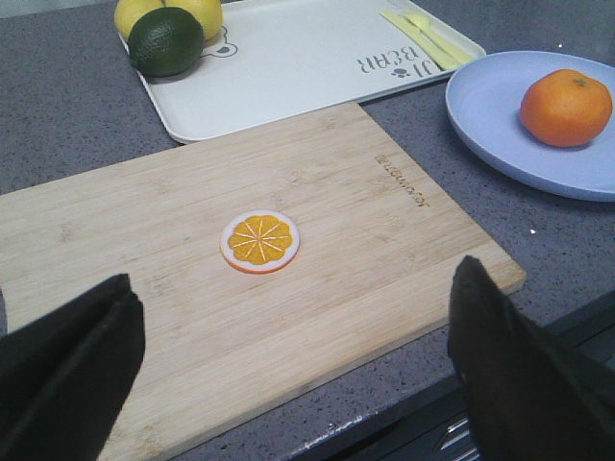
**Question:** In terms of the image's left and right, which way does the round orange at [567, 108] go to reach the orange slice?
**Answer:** Left

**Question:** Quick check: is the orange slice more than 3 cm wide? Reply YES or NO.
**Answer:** YES

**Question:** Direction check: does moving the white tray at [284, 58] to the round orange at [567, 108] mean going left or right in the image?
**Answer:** Right

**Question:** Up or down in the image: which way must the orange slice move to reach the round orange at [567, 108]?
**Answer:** Up

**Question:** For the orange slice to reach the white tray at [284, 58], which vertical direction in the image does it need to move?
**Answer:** Up

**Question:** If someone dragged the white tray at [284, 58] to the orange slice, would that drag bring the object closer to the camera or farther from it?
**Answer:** Closer

